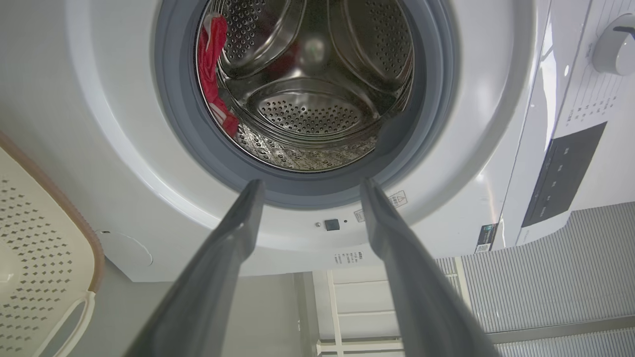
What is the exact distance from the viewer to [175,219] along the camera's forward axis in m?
0.385

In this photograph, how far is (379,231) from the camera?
82 millimetres

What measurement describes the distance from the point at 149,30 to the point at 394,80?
0.529 metres

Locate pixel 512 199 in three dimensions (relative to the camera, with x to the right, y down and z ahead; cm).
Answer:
(27.9, 3.8, 33.9)

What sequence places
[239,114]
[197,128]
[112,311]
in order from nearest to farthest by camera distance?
[197,128]
[112,311]
[239,114]

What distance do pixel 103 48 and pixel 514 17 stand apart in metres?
0.434

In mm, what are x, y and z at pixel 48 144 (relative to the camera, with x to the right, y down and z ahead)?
(-368, -40, 318)

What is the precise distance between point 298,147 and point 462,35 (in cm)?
53.5

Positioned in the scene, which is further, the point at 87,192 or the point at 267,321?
the point at 267,321

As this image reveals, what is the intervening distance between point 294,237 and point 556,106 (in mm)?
393

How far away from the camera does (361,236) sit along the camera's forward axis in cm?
40.2

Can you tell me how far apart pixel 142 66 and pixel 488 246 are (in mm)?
555

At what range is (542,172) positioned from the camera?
317 mm

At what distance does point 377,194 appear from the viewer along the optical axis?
95 mm

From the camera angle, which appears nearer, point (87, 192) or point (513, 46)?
point (513, 46)

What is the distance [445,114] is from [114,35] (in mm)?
388

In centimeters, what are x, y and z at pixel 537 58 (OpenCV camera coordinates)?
(22.5, -11.7, 23.7)

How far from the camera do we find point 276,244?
414 mm

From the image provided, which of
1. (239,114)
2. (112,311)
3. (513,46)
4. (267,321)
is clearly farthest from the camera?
(267,321)

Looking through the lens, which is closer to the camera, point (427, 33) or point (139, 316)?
point (427, 33)

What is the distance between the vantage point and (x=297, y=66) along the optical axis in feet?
2.074

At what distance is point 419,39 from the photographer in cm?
24.8

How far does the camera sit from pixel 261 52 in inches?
24.37
